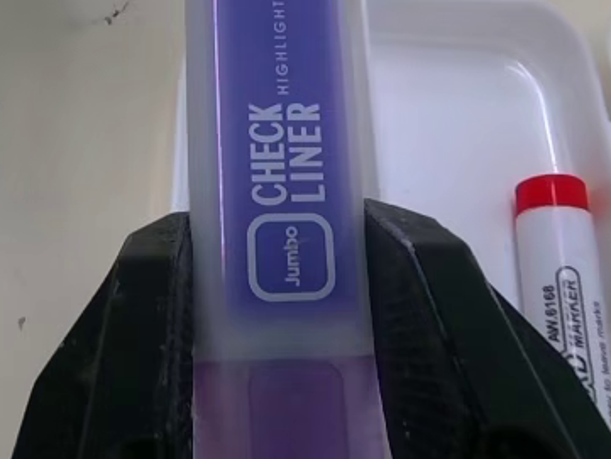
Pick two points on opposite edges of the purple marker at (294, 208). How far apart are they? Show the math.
Physical span ≈ 2.3 cm
Endpoints: (192, 210), (361, 207)
Span in the image = √((361 − 192)² + (210 − 207)²) = 169 px
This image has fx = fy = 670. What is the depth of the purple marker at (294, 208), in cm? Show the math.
Distance = focal length × physical span / span in the image = 670 × 2.3 / 169 = 9.1 cm
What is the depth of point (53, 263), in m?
0.144
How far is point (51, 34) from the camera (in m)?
0.167
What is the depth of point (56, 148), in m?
0.155
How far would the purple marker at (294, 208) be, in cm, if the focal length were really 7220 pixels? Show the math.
Distance = focal length × physical span / span in the image = 7220 × 2.3 / 169 = 98.3 cm
